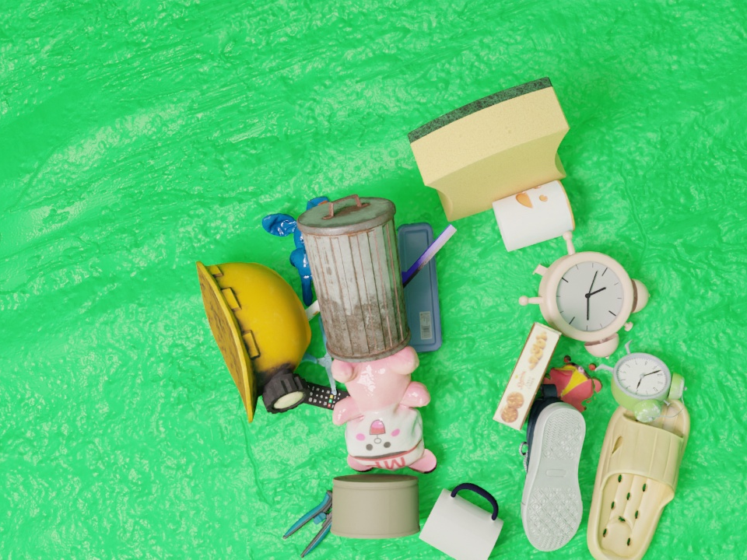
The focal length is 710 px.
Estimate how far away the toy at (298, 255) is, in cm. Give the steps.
Edges: (321, 196), (305, 306)
Actual size across the view ≈ 17.5 cm
Size in pixels = √((321 − 305)² + (306 − 196)²) = 111 px
Depth = focal length × actual size / size in pixels = 710 × 17.5 / 111 = 111.9 cm
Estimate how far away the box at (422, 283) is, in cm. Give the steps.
Edges: (414, 223), (426, 352)
Actual size across the view ≈ 19.8 cm
Size in pixels = √((426 − 414)² + (352 − 223)²) = 130 px
Depth = focal length × actual size / size in pixels = 710 × 19.8 / 130 = 108.1 cm
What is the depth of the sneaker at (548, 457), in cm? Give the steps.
Edges: (554, 385), (546, 551)
Actual size across the view ≈ 23.8 cm
Size in pixels = √((554 − 546)² + (551 − 385)²) = 166 px
Depth = focal length × actual size / size in pixels = 710 × 23.8 / 166 = 101.8 cm
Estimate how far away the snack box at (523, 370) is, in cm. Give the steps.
Edges: (548, 326), (506, 425)
Actual size across the view ≈ 15.3 cm
Size in pixels = √((548 − 506)² + (425 − 326)²) = 108 px
Depth = focal length × actual size / size in pixels = 710 × 15.3 / 108 = 100.6 cm
